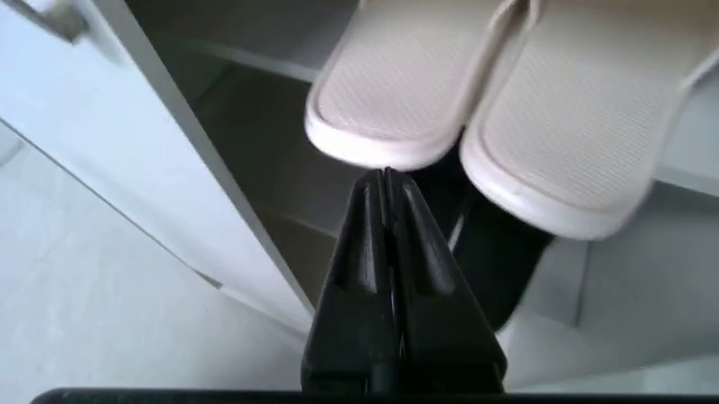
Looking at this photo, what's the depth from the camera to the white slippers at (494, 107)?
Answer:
Estimated at 16 centimetres.
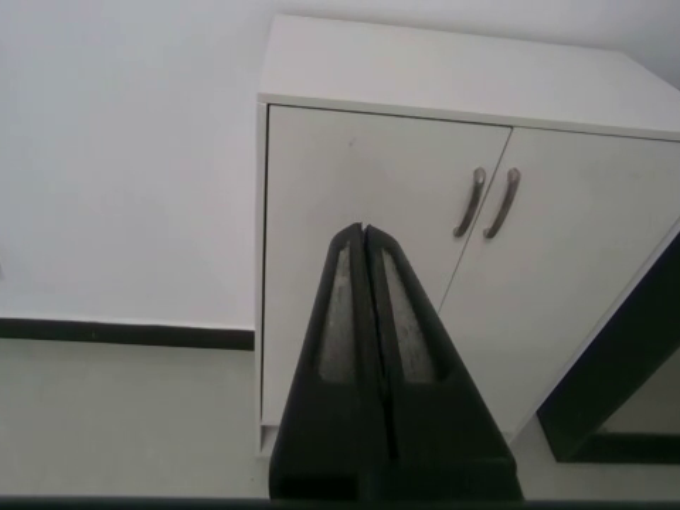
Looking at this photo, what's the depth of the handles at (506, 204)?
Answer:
Estimated at 58 centimetres.
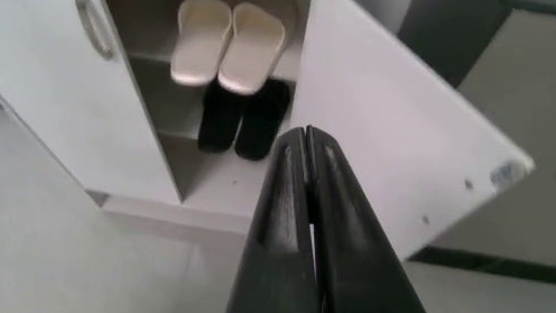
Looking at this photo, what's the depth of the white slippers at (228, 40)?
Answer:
Estimated at 63 centimetres.
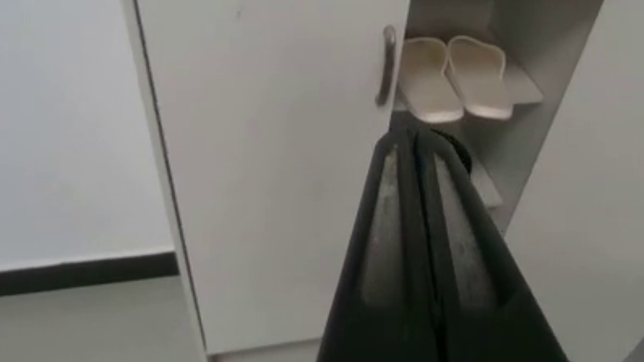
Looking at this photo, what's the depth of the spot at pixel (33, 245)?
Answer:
Estimated at 112 centimetres.
